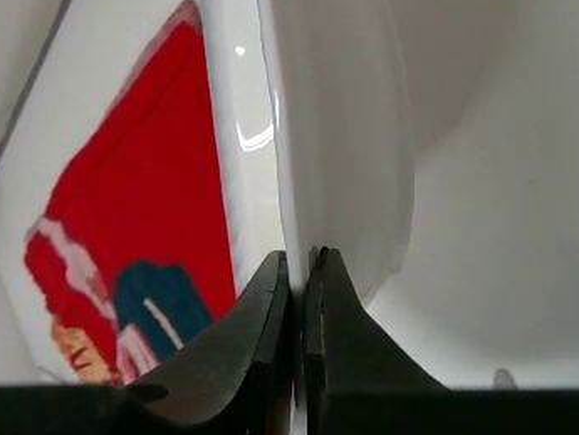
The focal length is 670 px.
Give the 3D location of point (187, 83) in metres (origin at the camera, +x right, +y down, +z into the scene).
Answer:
(-0.063, -0.083, 0.410)

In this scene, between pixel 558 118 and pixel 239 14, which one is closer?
pixel 558 118

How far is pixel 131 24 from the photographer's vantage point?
1.516 feet

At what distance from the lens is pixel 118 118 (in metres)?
0.508

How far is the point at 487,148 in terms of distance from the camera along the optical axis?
25.3 centimetres

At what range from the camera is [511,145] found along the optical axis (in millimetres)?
244

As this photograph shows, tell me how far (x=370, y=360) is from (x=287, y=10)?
3.08 inches

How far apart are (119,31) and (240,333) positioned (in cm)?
42.8

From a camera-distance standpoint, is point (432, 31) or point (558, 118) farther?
point (432, 31)

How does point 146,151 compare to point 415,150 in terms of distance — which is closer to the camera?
point 415,150

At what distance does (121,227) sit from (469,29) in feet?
1.303

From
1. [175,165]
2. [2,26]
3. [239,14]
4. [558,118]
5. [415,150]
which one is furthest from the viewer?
[2,26]

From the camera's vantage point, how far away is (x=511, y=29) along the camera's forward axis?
0.229 metres

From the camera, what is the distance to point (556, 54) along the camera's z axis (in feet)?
0.716

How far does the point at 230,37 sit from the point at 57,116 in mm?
431

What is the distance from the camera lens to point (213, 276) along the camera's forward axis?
462 mm

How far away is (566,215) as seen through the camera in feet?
0.771

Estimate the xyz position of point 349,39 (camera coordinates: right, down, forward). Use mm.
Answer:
(15, -44, 162)

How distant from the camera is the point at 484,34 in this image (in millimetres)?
238

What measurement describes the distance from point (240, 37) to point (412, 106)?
78 millimetres

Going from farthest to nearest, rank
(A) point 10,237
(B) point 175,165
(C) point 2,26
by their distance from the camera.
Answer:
(A) point 10,237
(C) point 2,26
(B) point 175,165

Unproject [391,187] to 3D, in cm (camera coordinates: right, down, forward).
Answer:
(2.8, -0.8, 18.1)

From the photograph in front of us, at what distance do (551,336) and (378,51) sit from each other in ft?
0.476
